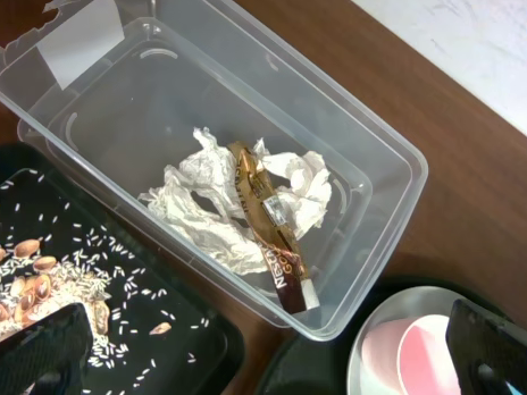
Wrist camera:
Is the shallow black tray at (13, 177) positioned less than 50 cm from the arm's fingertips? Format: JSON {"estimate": true}
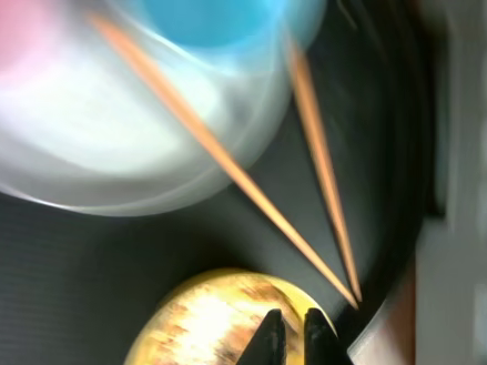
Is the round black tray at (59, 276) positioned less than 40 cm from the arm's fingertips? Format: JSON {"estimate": true}
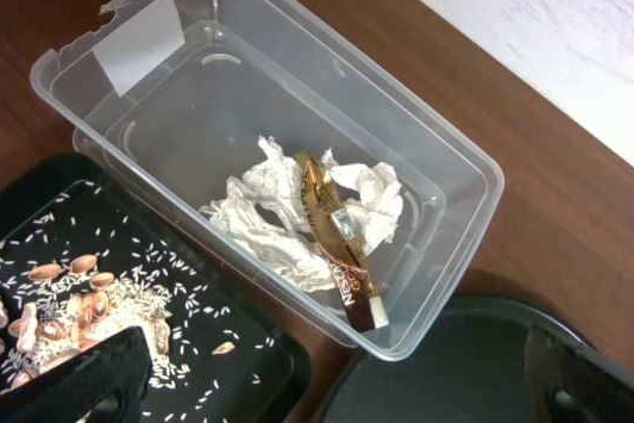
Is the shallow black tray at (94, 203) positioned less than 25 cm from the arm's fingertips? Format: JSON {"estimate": false}
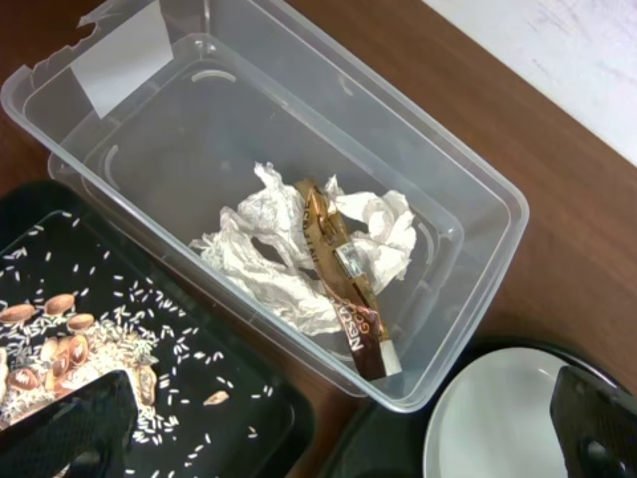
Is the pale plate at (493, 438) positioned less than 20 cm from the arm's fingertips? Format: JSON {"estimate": false}
